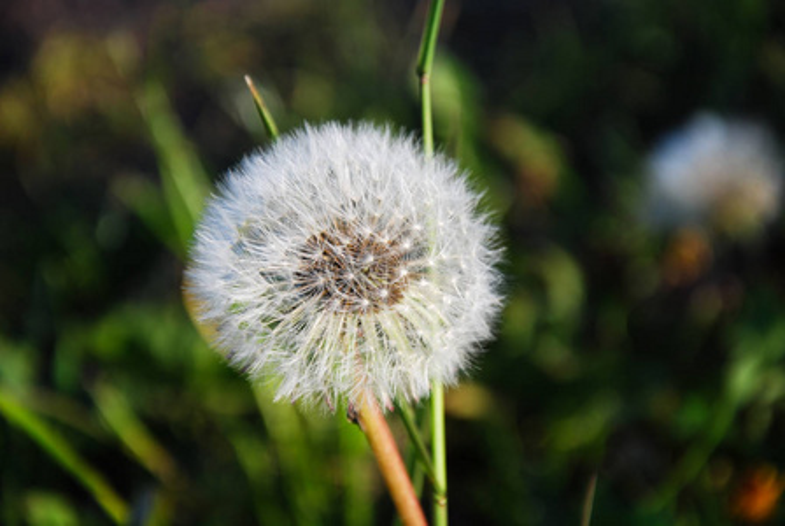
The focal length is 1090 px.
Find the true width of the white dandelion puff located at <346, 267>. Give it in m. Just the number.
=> 0.044
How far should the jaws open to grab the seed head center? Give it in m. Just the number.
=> 0.016
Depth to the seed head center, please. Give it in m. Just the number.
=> 0.157
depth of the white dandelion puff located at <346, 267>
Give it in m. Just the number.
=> 0.157
